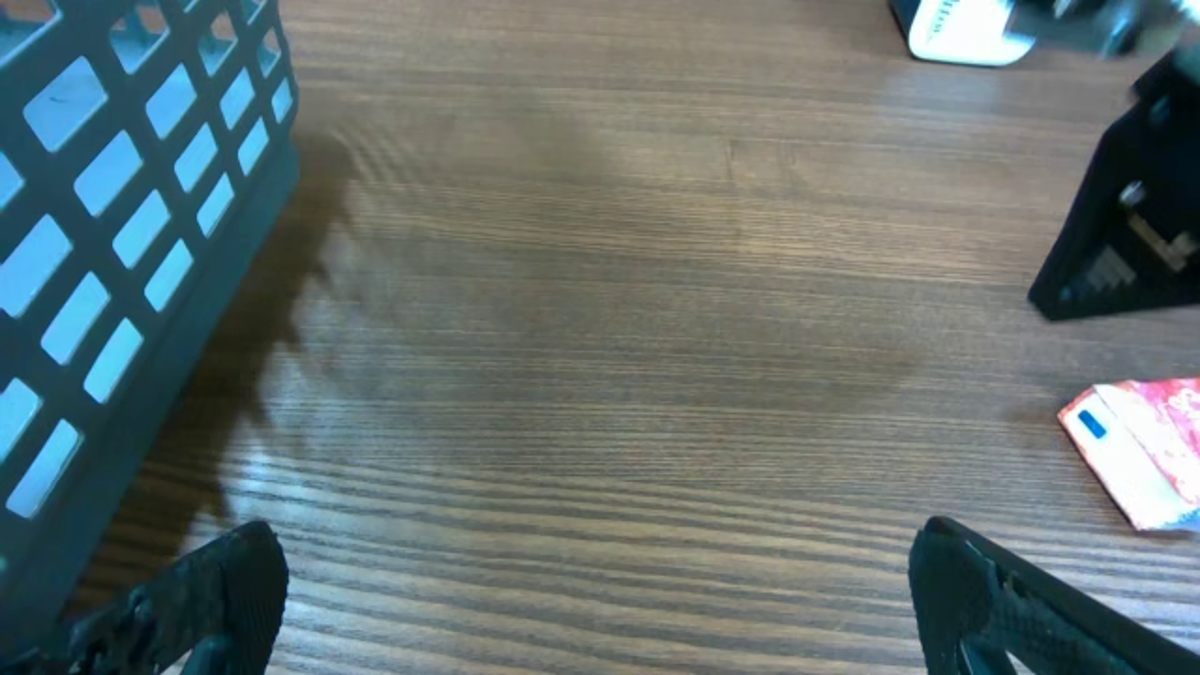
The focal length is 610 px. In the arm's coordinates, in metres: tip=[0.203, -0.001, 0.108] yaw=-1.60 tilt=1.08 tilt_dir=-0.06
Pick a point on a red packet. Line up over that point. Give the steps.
Red packet: at (1131, 420)
Spot straight below the gripper: (573, 668)
Gap right in the picture ≈ 0.209 m
Gap up in the picture ≈ 0.081 m
Picture right, in the arm's axes = (cos(yaw), sin(yaw)) = (cos(-1.60), sin(-1.60)) = (-0.029, -1.000)
Picture up, in the arm's axes = (-sin(yaw), cos(yaw)) = (1.000, -0.029)
Move = gap right × picture right + gap up × picture up = 0.209 × (-0.029, -1.000) + 0.081 × (1.000, -0.029) = (0.075, -0.211) m
New position = tip + move = (0.203, -0.001) + (0.075, -0.211) = (0.278, -0.212) m
Distance to move = √(0.075² + (-0.211)²) = 0.224 m
Lined up before the move (within 0.02 m)? 0.224 ≥ 0.02, so no
